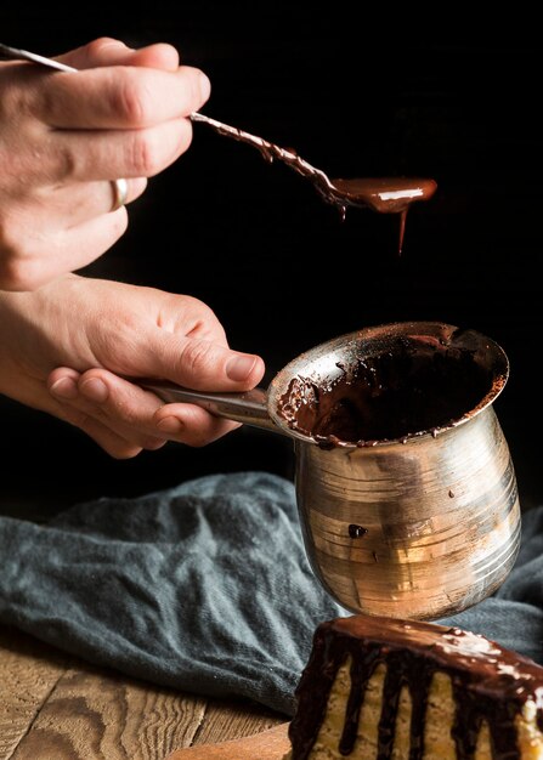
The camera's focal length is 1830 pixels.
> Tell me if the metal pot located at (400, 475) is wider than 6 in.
no
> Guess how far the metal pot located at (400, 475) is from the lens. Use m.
about 0.614 m
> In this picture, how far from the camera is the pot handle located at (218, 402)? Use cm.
about 69.1 cm
